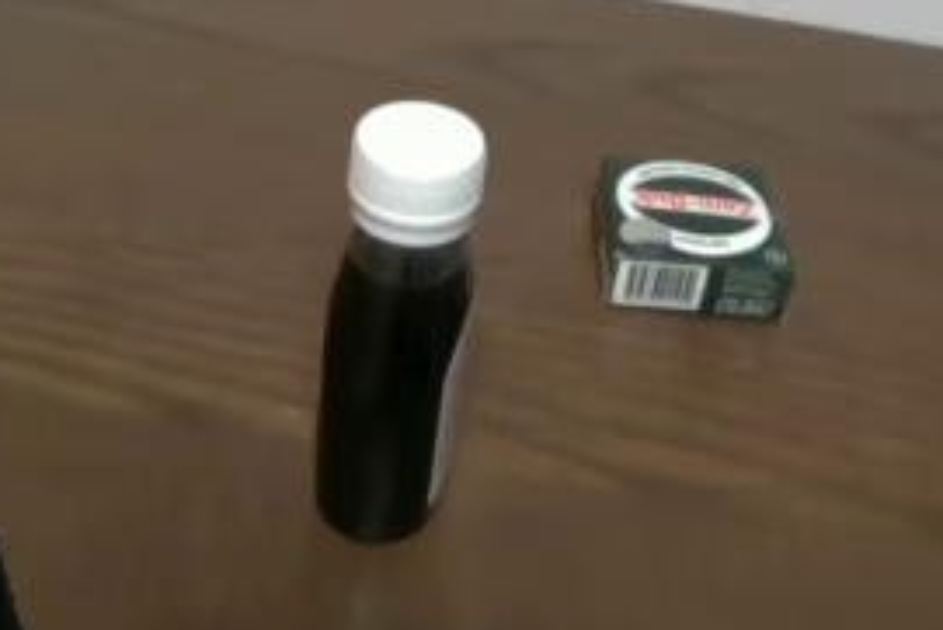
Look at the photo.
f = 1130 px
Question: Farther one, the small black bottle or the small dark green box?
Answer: The small dark green box.

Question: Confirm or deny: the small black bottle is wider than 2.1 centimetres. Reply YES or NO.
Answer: YES.

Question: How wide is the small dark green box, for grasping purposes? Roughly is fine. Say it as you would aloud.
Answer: Seven centimetres.

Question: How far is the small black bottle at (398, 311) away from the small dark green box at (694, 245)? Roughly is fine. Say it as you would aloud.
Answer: Fifteen centimetres.

